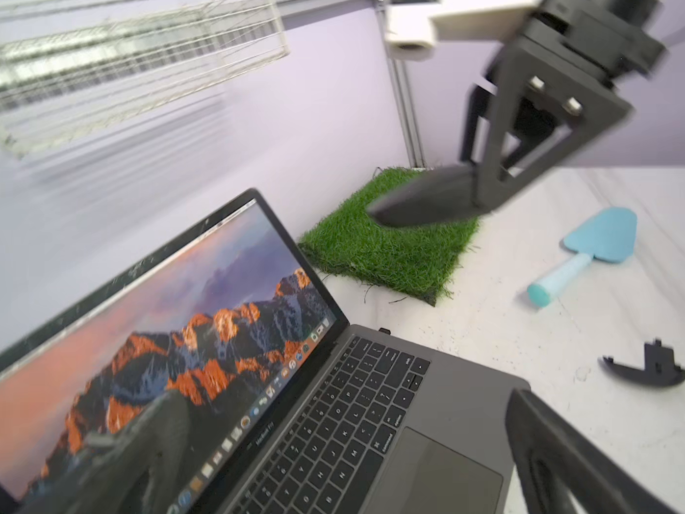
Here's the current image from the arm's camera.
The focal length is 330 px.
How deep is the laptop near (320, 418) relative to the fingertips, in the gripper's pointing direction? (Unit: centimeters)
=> 15.0 centimeters.
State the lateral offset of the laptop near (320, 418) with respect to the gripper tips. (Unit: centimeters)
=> Left by 3.1 centimeters.
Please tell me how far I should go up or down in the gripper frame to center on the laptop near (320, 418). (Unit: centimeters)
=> Down by 22.7 centimeters.
